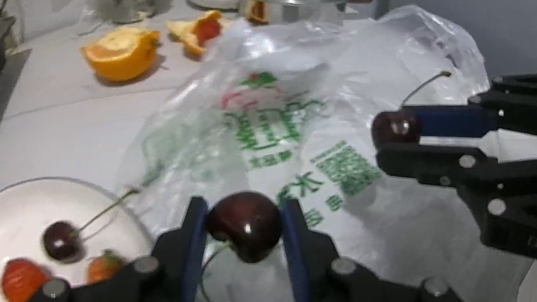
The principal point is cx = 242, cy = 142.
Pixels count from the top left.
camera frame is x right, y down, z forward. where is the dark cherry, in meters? (0.001, 0.033, 0.106)
